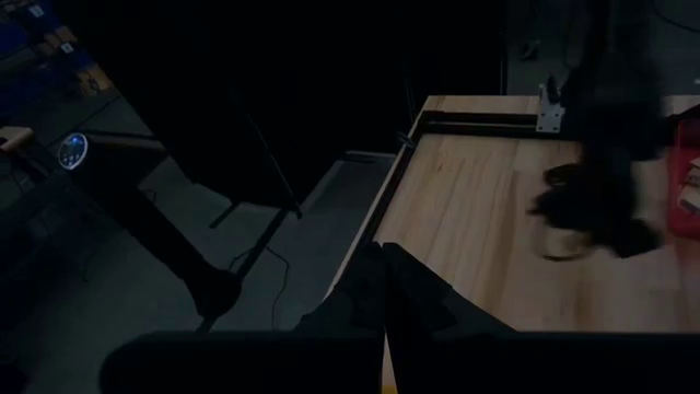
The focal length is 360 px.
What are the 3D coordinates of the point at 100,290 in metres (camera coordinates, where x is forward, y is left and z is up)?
(2.170, 1.563, -0.557)

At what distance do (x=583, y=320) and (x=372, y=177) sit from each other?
1733 mm

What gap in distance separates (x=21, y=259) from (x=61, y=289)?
584 millimetres

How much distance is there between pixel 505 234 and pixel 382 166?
63.78 inches

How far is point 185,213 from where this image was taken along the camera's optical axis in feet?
8.15

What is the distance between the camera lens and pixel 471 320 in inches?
2.42

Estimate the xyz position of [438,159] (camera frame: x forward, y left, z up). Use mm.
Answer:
(900, -217, 105)

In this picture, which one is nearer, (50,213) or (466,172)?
(466,172)

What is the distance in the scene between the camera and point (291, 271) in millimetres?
1877

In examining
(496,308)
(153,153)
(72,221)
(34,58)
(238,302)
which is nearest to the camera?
(496,308)

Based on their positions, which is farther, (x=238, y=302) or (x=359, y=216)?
(x=359, y=216)

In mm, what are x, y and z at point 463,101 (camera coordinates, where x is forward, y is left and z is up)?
(1033, -324, 290)

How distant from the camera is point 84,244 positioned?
2.56m

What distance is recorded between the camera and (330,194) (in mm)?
2227

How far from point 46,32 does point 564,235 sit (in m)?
5.97

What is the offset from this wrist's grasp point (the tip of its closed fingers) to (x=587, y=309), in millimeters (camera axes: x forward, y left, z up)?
(452, -367, -155)

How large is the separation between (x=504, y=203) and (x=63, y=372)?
2272mm

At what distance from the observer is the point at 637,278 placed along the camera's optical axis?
0.57 meters

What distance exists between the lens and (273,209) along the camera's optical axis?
7.420 ft

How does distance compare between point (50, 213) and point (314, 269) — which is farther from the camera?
point (50, 213)

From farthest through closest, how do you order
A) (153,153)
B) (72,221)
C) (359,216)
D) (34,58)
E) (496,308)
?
(34,58)
(153,153)
(72,221)
(359,216)
(496,308)

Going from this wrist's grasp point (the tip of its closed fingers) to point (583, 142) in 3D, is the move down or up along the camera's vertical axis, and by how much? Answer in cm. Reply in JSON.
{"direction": "up", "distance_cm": 9.1}

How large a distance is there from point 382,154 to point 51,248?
2548 mm

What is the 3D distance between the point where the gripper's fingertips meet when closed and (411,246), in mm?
641

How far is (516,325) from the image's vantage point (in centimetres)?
57.4

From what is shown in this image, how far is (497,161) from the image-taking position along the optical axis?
0.84 meters

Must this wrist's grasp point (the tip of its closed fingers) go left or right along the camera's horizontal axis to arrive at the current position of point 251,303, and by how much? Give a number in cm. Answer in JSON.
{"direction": "left", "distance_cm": 52.8}
